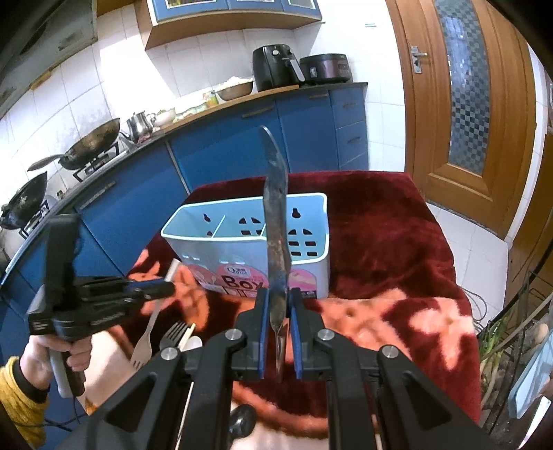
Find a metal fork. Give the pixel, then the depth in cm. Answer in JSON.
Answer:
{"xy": [172, 333], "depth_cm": 23.4}

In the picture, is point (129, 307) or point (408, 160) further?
point (408, 160)

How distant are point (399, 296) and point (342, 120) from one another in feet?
3.769

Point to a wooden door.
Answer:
(462, 104)

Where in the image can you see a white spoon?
(194,342)

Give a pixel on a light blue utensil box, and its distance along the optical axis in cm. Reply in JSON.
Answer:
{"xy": [241, 239], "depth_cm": 19.0}

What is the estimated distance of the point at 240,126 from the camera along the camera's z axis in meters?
0.714

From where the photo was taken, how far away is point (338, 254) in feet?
0.957

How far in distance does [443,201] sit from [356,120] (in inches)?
31.05

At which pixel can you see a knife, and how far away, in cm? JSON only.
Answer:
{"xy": [275, 214], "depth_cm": 9.6}

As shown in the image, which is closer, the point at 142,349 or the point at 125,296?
the point at 125,296

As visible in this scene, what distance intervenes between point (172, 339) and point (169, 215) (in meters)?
0.567

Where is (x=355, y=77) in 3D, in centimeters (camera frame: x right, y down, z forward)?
(52.2, -108.9, 103.8)

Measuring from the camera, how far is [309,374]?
0.067 metres

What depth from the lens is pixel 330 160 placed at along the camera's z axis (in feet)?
3.712

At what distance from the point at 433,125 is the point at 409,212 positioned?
1.100 metres

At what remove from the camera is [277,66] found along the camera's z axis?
2.752 ft

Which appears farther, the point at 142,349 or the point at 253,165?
the point at 253,165

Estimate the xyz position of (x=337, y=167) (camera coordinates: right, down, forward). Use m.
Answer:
(0.368, -0.443, 1.196)

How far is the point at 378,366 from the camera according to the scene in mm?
63

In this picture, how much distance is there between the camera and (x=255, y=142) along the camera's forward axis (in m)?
0.788

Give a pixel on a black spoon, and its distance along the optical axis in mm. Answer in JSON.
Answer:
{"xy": [241, 420], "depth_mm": 145}

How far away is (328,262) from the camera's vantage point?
0.777 feet
